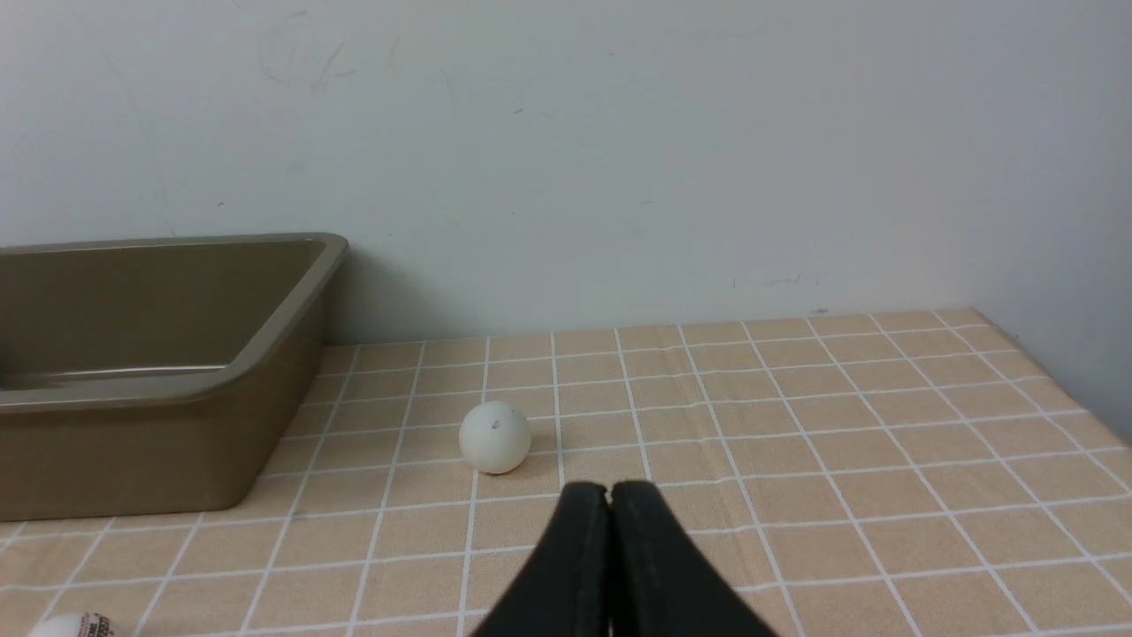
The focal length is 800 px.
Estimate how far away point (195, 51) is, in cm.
51.5
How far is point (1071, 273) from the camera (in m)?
0.601
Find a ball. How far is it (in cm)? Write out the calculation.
Location: (493, 427)
Edge pixels: (459, 437), (531, 437)
Span in the image = 531 − 459 = 72 px
Physical span ≈ 3.8 cm
Distance from the camera = focal length × physical span / span in the image = 800 × 3.8 / 72 = 42.2 cm
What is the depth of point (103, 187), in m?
0.554
